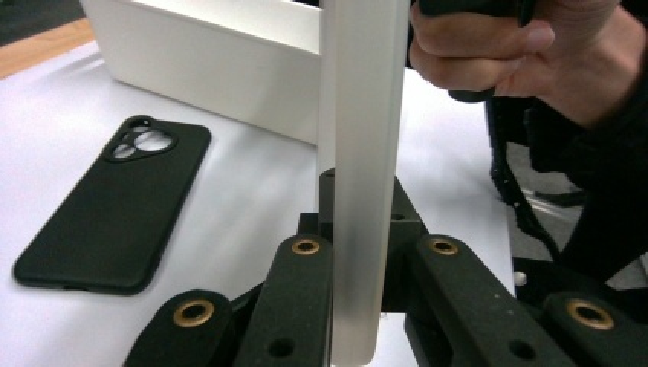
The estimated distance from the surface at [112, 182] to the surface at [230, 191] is 8.5 centimetres.
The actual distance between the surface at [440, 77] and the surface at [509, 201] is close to 17.5 centimetres.
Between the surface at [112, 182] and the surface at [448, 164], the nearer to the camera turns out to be the surface at [112, 182].
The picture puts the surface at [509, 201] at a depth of 30.0 centimetres.
